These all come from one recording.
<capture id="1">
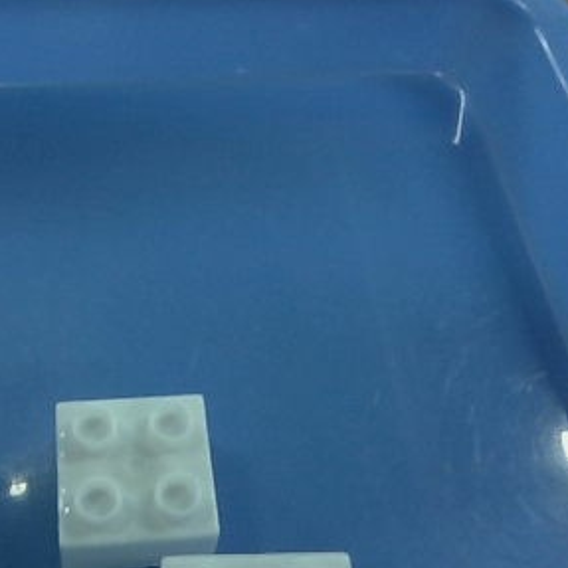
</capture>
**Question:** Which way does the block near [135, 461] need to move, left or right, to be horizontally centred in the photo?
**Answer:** Right

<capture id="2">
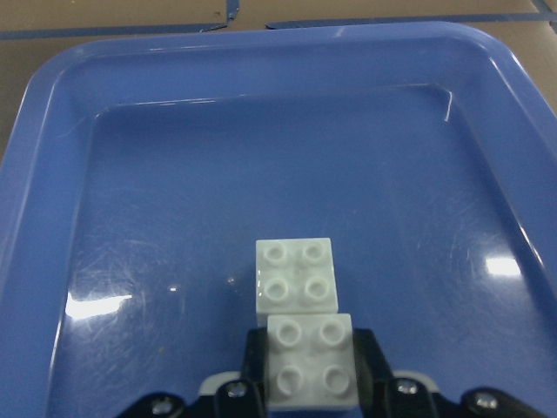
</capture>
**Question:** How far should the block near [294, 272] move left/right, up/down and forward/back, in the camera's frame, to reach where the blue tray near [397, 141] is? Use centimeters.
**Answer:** 6.0 centimetres to the right, 6.3 centimetres up, 6.8 centimetres forward

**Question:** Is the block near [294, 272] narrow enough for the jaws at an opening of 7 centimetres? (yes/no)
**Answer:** Yes

